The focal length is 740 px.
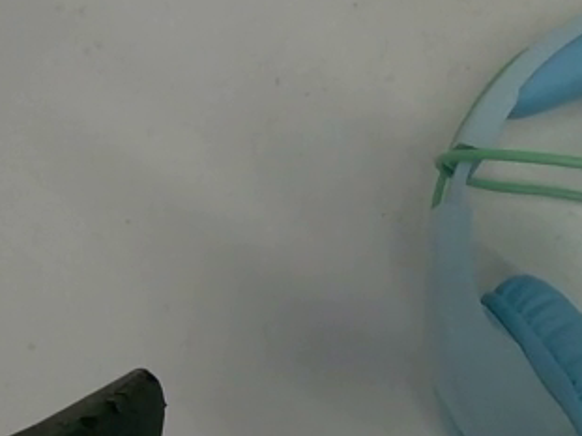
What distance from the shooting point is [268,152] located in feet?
1.05

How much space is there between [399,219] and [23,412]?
0.638 ft

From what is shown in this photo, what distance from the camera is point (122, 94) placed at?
0.35m

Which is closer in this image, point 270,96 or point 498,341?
point 498,341

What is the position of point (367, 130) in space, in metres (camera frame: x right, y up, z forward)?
(0.032, 0.036, 0.307)

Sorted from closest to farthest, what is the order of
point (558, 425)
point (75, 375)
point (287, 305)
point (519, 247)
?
point (558, 425) < point (519, 247) < point (287, 305) < point (75, 375)

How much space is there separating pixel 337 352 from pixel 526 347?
0.11m

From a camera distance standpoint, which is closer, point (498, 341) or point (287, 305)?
point (498, 341)

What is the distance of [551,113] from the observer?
283mm

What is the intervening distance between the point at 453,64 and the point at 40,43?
0.19 metres

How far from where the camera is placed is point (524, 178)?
0.28 m

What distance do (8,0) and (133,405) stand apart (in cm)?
29.1

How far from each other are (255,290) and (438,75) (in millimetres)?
118

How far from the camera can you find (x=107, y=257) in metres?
0.34

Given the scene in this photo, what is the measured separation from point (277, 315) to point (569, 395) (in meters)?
0.15

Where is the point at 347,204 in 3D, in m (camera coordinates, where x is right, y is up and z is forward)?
(0.024, 0.005, 0.307)

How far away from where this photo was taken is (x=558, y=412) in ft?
0.63

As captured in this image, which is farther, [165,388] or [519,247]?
[165,388]

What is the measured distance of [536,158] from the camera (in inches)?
11.01

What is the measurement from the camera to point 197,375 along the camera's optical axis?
322 millimetres

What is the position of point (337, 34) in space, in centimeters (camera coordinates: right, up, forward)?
(2.0, 7.7, 31.6)

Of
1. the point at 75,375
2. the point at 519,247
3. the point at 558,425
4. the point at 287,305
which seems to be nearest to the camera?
the point at 558,425

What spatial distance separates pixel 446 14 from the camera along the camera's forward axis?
0.987ft
